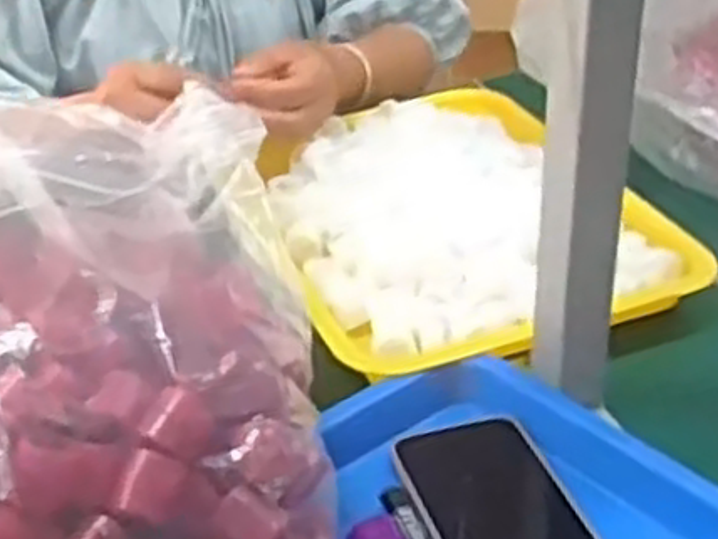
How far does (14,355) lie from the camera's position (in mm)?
522

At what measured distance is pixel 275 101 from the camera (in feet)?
2.765

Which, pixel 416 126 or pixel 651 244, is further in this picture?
pixel 416 126

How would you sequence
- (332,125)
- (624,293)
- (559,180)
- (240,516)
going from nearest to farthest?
(240,516), (559,180), (624,293), (332,125)

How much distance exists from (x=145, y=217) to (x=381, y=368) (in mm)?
194

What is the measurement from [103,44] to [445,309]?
49.4 cm

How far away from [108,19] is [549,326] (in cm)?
57.6

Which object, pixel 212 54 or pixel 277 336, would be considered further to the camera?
pixel 212 54

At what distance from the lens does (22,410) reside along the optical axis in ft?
1.653

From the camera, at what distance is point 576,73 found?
1.818 feet

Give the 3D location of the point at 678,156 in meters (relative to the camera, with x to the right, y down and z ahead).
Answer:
(0.244, -0.085, 0.890)

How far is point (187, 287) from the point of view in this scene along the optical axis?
0.639 meters

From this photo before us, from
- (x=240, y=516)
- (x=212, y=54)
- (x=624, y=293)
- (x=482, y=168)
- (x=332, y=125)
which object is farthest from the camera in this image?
(x=212, y=54)

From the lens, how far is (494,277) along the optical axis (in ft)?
2.403

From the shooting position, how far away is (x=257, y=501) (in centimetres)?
52.2

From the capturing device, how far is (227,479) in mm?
519

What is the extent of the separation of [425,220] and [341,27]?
35.8 centimetres

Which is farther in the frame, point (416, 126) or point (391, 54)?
point (391, 54)

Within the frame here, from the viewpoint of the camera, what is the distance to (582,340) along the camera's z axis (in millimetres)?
632

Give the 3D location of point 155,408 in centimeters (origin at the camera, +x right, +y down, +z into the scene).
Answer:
(-9.5, 6.5, 52.3)

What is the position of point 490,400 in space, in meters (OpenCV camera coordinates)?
(0.074, 0.074, 0.646)

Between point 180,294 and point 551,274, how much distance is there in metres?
0.205

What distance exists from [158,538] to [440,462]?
0.927ft
